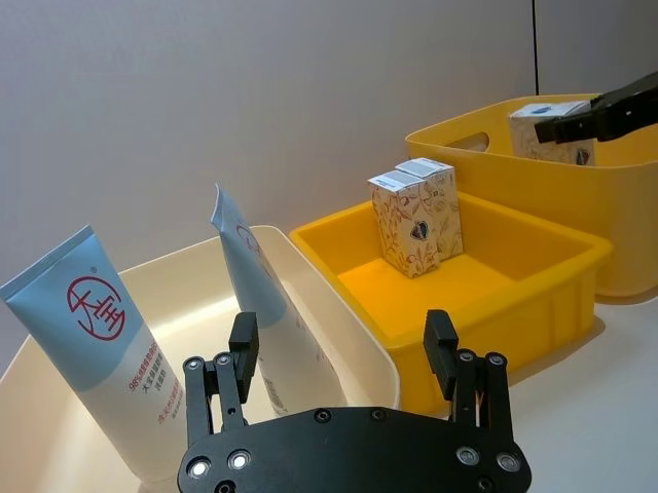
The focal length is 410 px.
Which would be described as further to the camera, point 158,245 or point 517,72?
point 517,72

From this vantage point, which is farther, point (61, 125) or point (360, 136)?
point (360, 136)

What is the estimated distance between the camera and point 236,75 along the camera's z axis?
42.2 cm

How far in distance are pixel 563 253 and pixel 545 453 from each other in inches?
5.73

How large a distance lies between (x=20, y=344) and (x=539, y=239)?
0.519 m

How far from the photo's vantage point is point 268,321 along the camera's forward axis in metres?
0.213

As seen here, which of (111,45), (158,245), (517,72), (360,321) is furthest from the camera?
(517,72)

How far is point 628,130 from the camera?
0.944 ft

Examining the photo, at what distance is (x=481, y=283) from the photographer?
15.14 inches

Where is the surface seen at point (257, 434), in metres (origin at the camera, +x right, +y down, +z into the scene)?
(-0.021, 0.055, 0.118)

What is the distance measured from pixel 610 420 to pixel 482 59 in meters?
0.448

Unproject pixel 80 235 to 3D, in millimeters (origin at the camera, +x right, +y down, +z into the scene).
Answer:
(-142, -7, 230)

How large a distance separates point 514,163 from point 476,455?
0.931ft

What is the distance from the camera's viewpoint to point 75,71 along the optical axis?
0.373 metres

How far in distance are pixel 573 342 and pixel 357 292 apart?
0.202 metres

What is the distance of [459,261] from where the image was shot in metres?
0.427

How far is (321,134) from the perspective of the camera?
473 millimetres

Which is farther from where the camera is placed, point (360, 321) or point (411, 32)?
point (411, 32)

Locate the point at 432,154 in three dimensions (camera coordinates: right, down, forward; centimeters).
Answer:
(11.5, -10.4, 44.6)

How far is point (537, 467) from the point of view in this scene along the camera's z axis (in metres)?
0.224

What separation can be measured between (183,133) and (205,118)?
0.089 ft

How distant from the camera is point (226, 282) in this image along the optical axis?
18.75 inches

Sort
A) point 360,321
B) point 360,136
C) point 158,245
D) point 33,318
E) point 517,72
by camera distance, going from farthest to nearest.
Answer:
point 517,72, point 360,136, point 158,245, point 360,321, point 33,318
